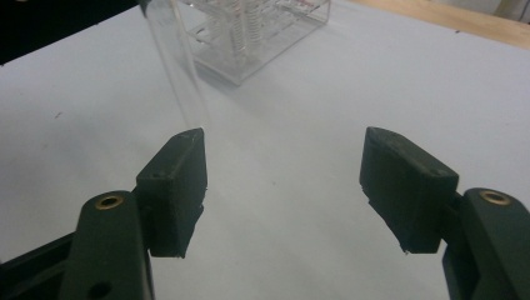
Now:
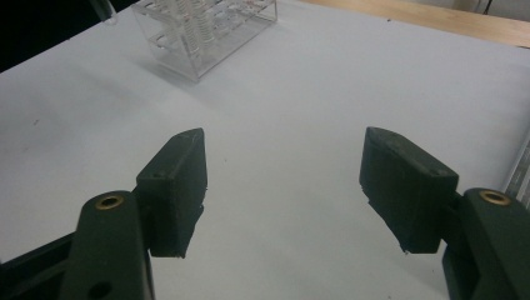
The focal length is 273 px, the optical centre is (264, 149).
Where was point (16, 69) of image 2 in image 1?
[41, 53]
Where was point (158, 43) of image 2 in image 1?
[197, 37]
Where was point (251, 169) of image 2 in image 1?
[305, 198]
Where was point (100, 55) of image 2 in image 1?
[130, 45]
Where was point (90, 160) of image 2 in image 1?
[115, 167]
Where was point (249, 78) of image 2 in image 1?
[298, 85]
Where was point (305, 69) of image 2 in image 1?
[363, 81]
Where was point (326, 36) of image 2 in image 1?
[386, 45]
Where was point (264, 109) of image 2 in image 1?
[317, 124]
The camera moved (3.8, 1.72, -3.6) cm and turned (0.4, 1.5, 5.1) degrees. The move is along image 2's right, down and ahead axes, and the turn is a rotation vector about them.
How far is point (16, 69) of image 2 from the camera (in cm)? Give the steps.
Same point in image 1: (41, 53)
Lens distortion: small
With the camera's turn undone = (41, 53) rotated by (-0.4, -1.5, -5.1) degrees = (22, 74)
Parallax in x = 22 - 16 = 6 px, too small to triangulate
Depth by eye ~ 38.0 cm
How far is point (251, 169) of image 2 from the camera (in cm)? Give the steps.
Same point in image 1: (305, 198)
Lens distortion: small
With the camera's turn undone = (305, 198) rotated by (-0.4, -1.5, -5.1) degrees = (302, 196)
Parallax in x = 302 - 251 = 51 px
Pixels from centre = 302 - 264 = 38 px
Depth = (focal length * move right - pixels from centre * move ahead) / parallax = (273 * 3.8 - 38 * (-3.6)) / 51 = (1037.4 - (-136.8)) / 51 = 1174.2 / 51 = 23.0 cm
